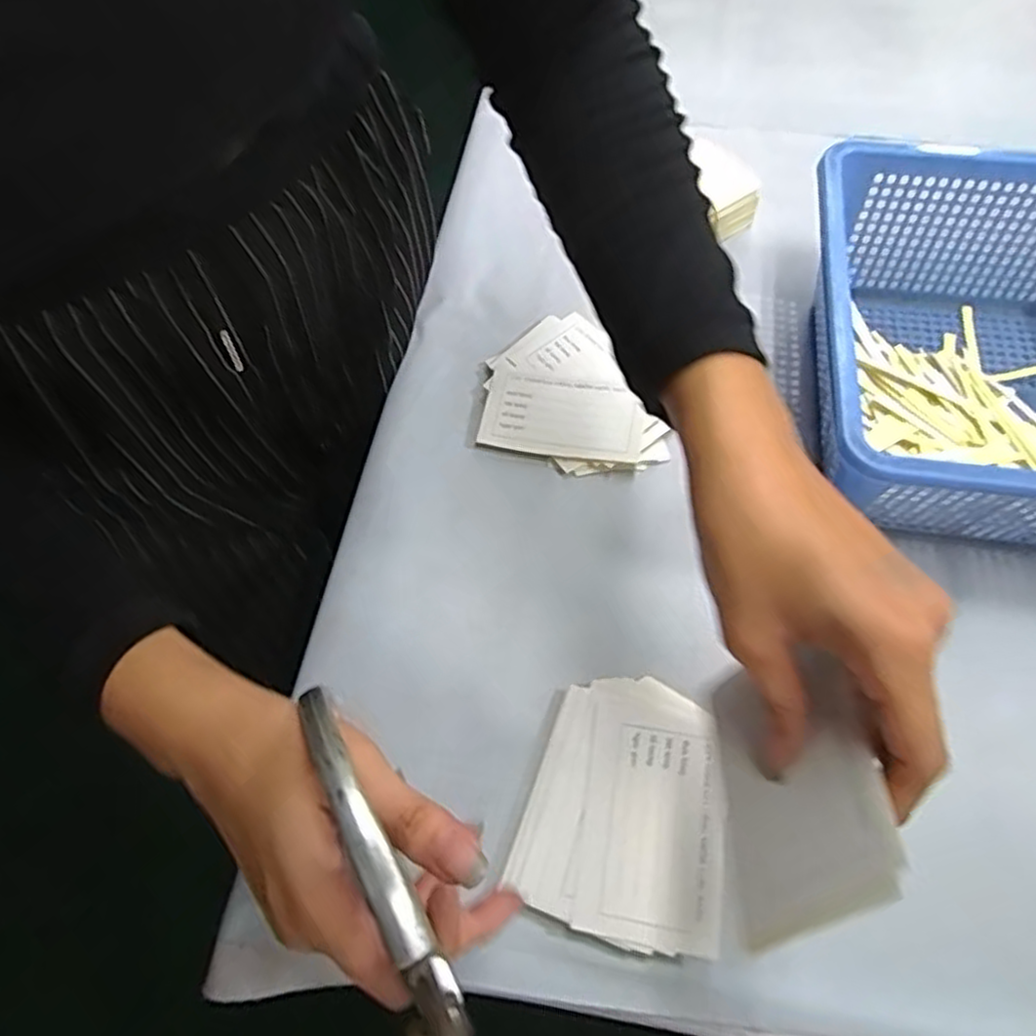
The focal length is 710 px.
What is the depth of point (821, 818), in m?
0.25
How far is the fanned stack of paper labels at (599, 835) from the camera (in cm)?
35.1
